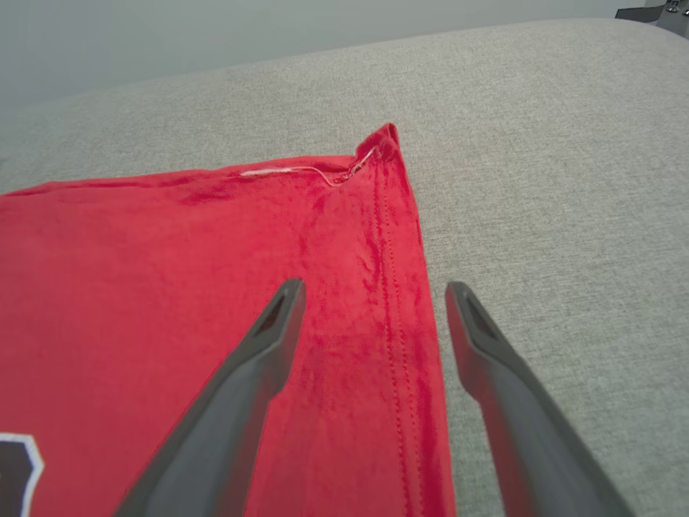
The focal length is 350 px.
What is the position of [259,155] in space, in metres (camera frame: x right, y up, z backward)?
(-0.048, 0.058, -0.201)

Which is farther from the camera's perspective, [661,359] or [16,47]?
[16,47]

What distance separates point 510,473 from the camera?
0.205ft

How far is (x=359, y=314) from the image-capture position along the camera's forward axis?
0.445 ft

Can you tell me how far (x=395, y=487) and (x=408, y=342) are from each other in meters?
0.04

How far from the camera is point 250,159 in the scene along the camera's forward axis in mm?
200

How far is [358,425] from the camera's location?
11.4 cm

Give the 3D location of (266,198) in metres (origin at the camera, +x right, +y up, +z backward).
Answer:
(-0.038, 0.030, -0.175)

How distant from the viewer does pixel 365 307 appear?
13.7 centimetres

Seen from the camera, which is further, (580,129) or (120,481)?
(580,129)

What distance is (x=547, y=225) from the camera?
151 millimetres

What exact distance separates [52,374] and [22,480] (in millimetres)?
36

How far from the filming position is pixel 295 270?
15.1 centimetres

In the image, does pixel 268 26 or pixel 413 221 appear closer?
pixel 413 221

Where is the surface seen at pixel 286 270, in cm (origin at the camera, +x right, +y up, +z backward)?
(-2.5, -0.5, -15.2)

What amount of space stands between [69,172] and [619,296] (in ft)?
0.94

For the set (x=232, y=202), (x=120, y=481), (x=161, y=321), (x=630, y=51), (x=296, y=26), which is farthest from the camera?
(x=296, y=26)

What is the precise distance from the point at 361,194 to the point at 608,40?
0.836 ft

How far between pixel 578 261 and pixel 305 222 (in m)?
0.12

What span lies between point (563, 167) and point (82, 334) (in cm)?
22.9

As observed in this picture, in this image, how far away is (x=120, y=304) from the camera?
0.492 feet

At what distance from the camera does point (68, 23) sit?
44.2 cm

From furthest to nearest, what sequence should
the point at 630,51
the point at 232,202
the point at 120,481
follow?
the point at 630,51
the point at 232,202
the point at 120,481
